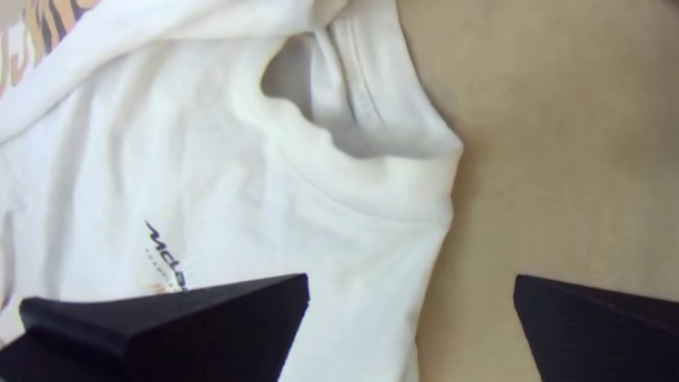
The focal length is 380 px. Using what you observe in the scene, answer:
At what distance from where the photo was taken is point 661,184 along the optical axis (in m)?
0.142

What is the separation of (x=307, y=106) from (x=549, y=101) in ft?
0.384

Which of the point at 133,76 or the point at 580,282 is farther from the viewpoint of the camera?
the point at 133,76

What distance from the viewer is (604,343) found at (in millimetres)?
57

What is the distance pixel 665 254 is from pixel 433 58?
0.163 metres

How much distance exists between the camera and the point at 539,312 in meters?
0.087

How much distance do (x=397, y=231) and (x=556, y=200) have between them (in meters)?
0.079

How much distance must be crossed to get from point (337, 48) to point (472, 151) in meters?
0.082

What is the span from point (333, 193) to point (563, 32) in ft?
0.452

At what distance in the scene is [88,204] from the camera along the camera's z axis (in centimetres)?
24.5

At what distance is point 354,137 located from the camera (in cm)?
18.3

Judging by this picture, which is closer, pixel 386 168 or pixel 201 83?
pixel 386 168

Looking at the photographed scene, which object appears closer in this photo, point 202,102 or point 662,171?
point 662,171

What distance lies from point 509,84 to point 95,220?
286 mm

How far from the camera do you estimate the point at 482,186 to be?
170mm

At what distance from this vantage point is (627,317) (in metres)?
0.050

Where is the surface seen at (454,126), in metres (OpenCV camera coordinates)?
(0.053, -0.030, 0.170)

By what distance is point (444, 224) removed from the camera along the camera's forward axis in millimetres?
169

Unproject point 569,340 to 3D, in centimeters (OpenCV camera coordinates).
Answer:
(5.1, 3.5, 7.1)

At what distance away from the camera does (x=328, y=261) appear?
197mm

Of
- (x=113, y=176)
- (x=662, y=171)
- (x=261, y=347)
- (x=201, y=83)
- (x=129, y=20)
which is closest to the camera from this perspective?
(x=261, y=347)

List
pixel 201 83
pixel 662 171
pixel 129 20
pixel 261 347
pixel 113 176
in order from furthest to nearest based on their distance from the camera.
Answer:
pixel 113 176
pixel 201 83
pixel 129 20
pixel 662 171
pixel 261 347

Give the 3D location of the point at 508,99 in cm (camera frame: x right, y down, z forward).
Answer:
(7.7, -4.3, 16.0)
